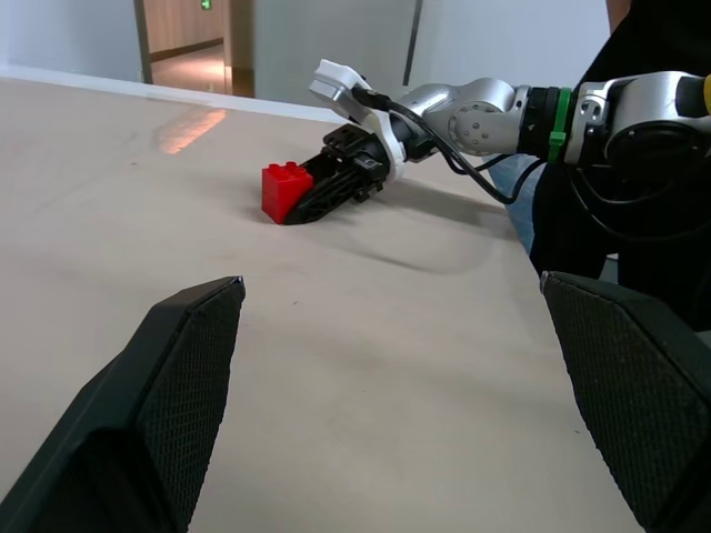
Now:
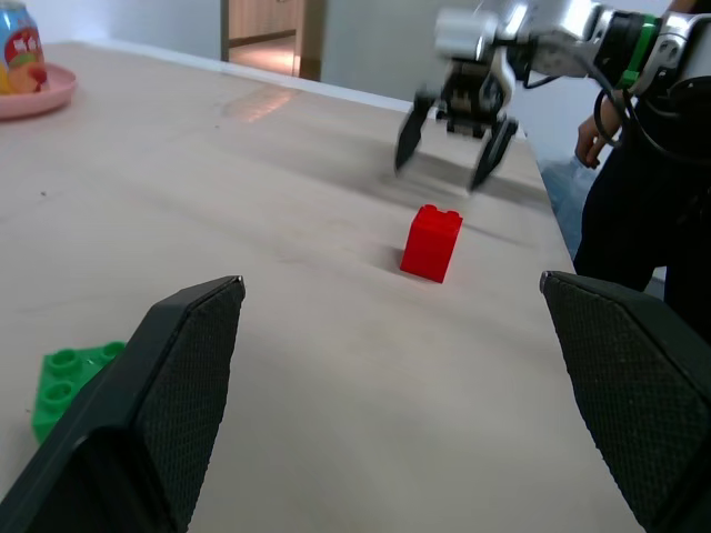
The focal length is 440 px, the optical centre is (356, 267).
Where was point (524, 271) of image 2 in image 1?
[492, 300]
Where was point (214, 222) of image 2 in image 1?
[139, 288]
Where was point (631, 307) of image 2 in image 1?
on the gripper
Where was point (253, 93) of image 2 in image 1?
[179, 118]
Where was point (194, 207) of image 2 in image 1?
[114, 270]
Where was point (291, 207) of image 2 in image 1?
[229, 255]
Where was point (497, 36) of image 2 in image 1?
moved
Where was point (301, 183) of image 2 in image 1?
[239, 223]
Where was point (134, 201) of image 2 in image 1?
[39, 272]
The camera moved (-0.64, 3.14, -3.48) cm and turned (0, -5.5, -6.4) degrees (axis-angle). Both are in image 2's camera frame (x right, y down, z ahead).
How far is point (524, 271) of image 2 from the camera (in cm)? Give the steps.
Same point in image 1: (492, 300)
Lens distortion: small
Corrected for the turn = (492, 300) rotated by (0, 5.5, 6.4) degrees = (535, 319)
Shift in y = 319 − 271 = 48 px
Pixels from centre = 319 − 267 = 52 px
Depth = (focal length × move down − pixels from centre × move ahead) ÷ shift = (440 × 3.14 − 52 × (-3.48)) ÷ 48 = (1381.6 − (-180.96)) ÷ 48 = 1562.56 ÷ 48 = 32.6 cm
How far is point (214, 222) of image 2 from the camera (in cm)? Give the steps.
Same point in image 1: (139, 288)
Lens distortion: small
Corrected for the turn = (139, 288) rotated by (0, 5.5, 6.4) degrees = (188, 266)
Shift in y = 266 − 222 = 44 px
Pixels from centre = 266 − 267 = -1 px
Depth = (focal length × move down − pixels from centre × move ahead) ÷ shift = (440 × 3.14 − (-1) × (-3.48)) ÷ 44 = (1381.6 − 3.48) ÷ 44 = 1378.12 ÷ 44 = 31.3 cm
